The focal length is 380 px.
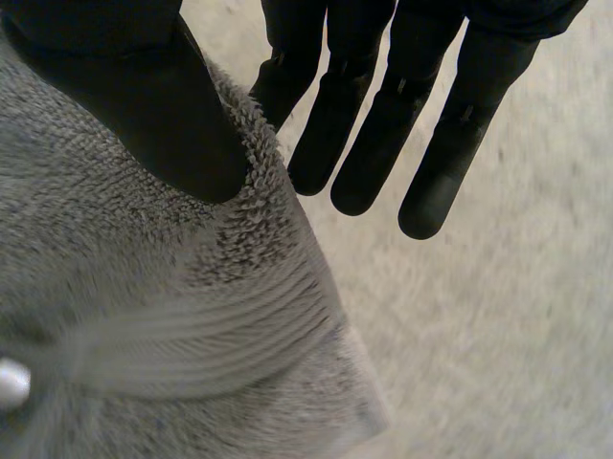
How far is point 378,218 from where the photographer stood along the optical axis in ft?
1.791

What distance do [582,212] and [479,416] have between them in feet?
1.087

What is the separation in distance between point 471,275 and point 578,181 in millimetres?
204

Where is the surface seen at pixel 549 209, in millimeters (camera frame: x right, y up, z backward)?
(354, 24, -538)

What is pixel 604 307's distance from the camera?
53.7 cm

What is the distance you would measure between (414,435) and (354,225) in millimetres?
322

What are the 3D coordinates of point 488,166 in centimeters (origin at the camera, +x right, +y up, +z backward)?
(26.7, 8.6, -53.9)

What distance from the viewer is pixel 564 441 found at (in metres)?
0.544

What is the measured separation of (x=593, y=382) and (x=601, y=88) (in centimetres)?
42.4

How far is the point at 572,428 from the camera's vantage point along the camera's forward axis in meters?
0.544

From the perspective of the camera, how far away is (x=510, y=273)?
1.779ft

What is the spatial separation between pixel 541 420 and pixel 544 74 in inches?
19.73

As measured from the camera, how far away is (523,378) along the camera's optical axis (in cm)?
54.4

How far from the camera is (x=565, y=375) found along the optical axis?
21.33 inches

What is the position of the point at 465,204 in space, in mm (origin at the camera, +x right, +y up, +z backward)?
(233, 32, -542)

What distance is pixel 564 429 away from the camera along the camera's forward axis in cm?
54.4

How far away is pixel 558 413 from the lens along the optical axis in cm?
54.4

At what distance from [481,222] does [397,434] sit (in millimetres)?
335
